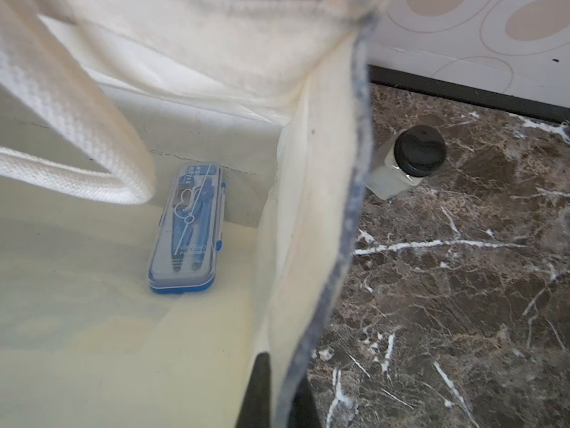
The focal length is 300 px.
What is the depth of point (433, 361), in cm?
34.1
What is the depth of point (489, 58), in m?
0.372
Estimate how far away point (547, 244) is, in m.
0.373
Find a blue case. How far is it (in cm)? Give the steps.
Position in the image: (190, 224)
Endpoints: (177, 293), (203, 163)
Apparent size = √((203 - 177)² + (293 - 163)²) = 133 px
True size ≈ 12.7 cm
Distance from the camera = focal length · true size / apparent size = 300 · 12.7 / 133 = 28.6 cm
